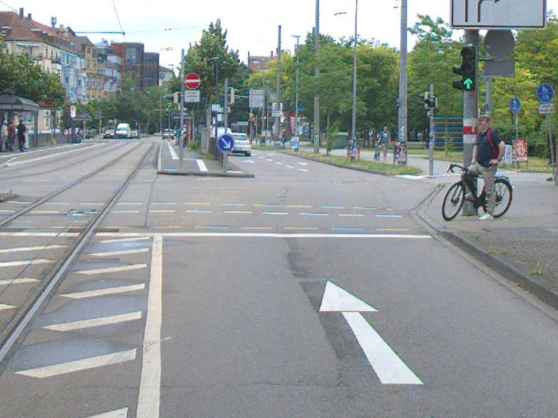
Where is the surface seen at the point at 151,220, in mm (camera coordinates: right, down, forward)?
(-2004, 170, 19123)

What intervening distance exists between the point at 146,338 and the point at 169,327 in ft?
1.52

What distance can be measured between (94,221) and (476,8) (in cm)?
814

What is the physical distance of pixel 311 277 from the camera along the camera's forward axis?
11.9 meters

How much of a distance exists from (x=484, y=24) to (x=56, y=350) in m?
15.5

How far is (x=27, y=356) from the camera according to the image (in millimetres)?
7847

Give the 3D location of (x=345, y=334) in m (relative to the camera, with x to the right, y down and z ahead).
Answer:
(0.49, 0.88, 8.91)

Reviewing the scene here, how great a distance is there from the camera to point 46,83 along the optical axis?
78.7m

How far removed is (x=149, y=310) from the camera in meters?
9.83

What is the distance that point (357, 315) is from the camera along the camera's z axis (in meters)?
9.91

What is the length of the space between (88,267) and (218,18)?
157 ft

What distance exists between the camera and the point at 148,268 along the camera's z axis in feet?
41.8

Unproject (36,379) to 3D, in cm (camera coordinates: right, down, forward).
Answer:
(-143, 96, 723)

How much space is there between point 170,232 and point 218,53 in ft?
139

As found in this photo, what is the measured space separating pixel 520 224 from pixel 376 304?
27.8ft

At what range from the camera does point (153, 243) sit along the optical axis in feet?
50.1

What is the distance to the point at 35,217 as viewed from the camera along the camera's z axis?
19729 mm

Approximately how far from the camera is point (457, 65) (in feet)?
238
